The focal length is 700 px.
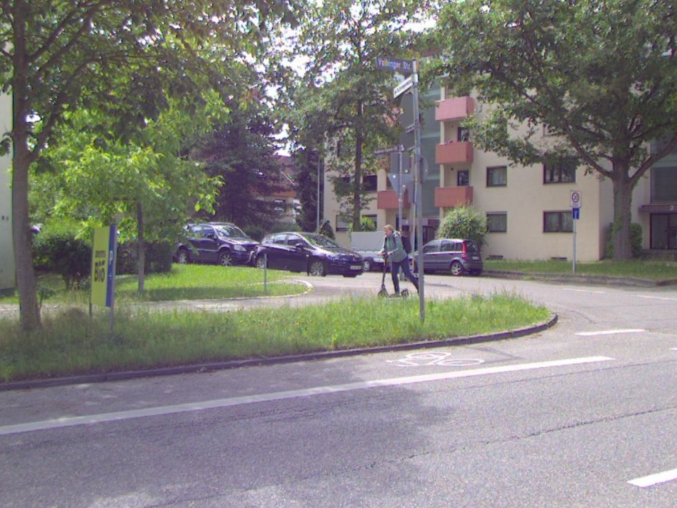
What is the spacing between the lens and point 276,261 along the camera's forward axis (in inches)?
937

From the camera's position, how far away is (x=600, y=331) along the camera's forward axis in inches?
456

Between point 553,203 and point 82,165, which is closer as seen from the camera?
point 82,165

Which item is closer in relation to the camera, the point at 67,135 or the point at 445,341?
the point at 445,341

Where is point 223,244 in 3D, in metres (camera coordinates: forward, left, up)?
(26.32, 4.36, 0.33)

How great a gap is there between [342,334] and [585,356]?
3114mm

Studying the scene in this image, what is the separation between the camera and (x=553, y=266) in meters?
27.4

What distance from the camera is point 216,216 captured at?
4778 cm

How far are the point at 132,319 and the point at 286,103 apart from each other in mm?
28734

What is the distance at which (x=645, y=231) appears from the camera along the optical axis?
143ft

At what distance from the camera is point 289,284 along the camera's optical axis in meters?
16.0

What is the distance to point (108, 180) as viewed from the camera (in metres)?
14.1

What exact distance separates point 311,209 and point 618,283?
39.2 m

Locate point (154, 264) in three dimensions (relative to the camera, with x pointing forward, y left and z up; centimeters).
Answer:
(2330, 621, -35)

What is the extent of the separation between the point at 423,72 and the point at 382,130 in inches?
163

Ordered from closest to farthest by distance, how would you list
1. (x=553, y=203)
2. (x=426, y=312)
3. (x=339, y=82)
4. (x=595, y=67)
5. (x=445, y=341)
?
(x=445, y=341) → (x=426, y=312) → (x=595, y=67) → (x=339, y=82) → (x=553, y=203)

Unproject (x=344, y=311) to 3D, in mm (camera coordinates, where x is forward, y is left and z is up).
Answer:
(10796, -72, -844)

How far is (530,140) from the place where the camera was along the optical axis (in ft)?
137

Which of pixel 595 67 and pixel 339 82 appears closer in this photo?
pixel 595 67

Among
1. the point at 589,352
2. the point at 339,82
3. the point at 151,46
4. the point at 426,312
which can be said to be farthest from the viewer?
the point at 339,82

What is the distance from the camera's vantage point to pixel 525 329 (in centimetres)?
1168

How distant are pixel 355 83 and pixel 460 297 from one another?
85.5 feet

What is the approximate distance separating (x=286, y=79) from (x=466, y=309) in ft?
101
